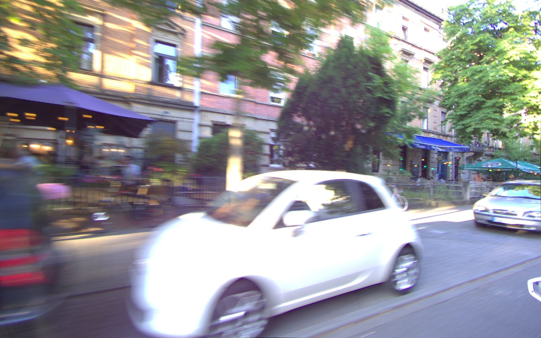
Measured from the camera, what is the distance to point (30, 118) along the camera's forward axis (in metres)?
9.71

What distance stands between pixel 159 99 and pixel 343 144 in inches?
347

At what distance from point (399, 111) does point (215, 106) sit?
29.2 ft

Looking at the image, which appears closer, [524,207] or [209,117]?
[524,207]

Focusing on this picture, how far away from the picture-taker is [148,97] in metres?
12.9

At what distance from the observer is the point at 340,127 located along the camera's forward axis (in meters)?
10.5

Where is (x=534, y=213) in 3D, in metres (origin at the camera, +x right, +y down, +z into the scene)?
(6.64, 1.04, 7.02)

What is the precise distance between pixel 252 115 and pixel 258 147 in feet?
25.7

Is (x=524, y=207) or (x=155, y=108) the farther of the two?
(x=155, y=108)

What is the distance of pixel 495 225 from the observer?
7.66 m

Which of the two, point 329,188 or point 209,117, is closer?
point 329,188

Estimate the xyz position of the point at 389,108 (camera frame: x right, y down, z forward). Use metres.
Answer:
(4.01, -2.05, 9.52)

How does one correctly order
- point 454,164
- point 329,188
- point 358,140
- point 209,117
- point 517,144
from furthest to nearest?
point 517,144 > point 454,164 > point 209,117 > point 358,140 > point 329,188

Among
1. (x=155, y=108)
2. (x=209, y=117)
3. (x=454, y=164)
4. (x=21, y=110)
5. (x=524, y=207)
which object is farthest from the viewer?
(x=454, y=164)

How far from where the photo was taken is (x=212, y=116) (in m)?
14.7

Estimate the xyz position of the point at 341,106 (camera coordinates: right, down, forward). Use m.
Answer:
(2.23, -2.01, 9.02)

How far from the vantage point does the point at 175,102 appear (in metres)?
13.6

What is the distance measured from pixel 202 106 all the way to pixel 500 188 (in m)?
12.9

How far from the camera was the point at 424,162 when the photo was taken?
2523 centimetres

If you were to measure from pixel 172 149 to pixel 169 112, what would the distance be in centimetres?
728

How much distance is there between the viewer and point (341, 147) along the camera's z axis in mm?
10208

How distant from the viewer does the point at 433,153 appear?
25454mm

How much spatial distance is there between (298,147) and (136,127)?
621cm
